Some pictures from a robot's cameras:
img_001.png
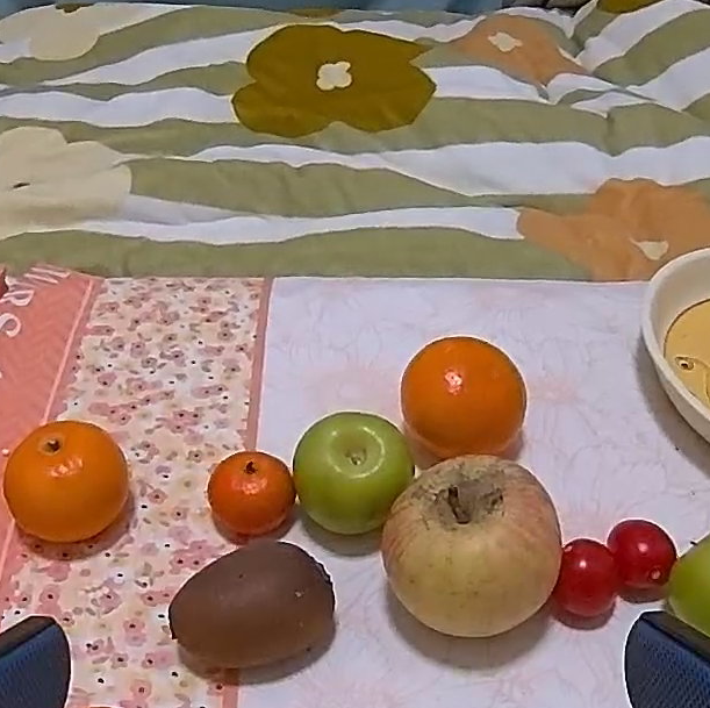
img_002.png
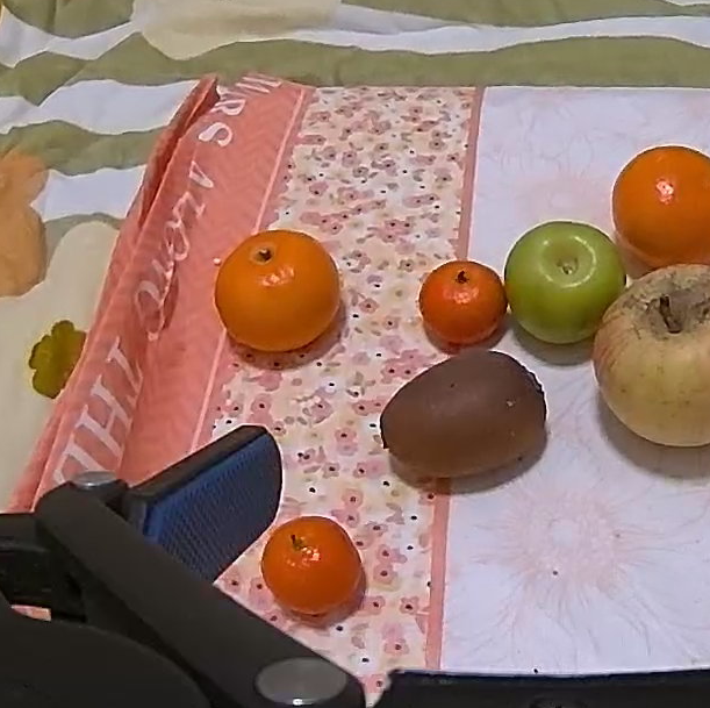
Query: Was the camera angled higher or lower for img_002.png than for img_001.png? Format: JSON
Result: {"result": "lower"}
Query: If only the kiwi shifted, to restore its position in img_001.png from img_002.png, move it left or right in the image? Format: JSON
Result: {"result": "left"}
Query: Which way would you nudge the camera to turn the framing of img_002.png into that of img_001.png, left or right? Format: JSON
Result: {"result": "right"}
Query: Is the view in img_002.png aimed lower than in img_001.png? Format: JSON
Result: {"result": "yes"}
